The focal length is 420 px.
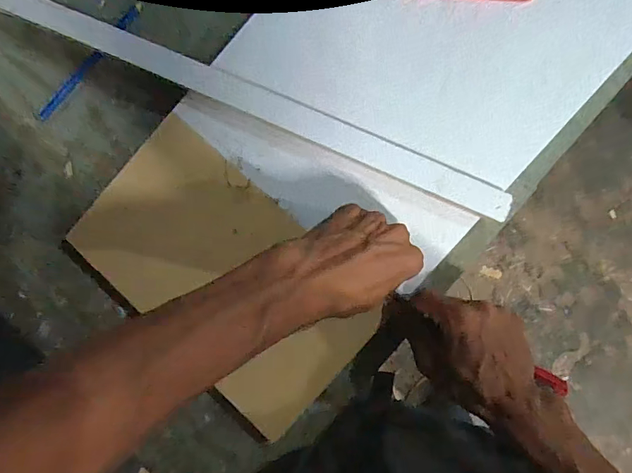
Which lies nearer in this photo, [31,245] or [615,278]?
[31,245]

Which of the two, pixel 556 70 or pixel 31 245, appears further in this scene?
pixel 31 245

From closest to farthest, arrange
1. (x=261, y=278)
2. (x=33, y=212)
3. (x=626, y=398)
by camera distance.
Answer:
(x=261, y=278) → (x=33, y=212) → (x=626, y=398)

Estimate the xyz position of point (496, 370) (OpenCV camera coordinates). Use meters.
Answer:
(0.138, 0.103, 0.310)

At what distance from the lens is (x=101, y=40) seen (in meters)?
0.43

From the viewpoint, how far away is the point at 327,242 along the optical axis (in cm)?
29.0

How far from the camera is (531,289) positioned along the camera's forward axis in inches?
43.39

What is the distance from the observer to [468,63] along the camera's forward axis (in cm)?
40.5

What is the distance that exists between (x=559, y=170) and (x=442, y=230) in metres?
0.92

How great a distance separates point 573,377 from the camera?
3.504 ft

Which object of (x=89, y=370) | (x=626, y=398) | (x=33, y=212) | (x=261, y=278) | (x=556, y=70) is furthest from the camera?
(x=626, y=398)

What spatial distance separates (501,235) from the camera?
113.5 cm

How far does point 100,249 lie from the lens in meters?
0.42

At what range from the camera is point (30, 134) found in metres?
0.46

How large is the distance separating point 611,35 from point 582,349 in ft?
3.08

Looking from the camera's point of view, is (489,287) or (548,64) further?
(489,287)

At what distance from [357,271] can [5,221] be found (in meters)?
0.40

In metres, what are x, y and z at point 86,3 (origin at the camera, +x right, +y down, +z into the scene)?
(-0.247, -0.250, 0.465)

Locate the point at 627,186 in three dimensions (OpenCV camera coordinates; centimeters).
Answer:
(82.0, -12.9, 110.0)

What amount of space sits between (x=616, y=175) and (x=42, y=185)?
4.180 feet

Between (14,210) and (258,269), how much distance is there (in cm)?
35.2

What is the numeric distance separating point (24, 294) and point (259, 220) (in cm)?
27.2

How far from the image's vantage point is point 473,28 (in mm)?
401
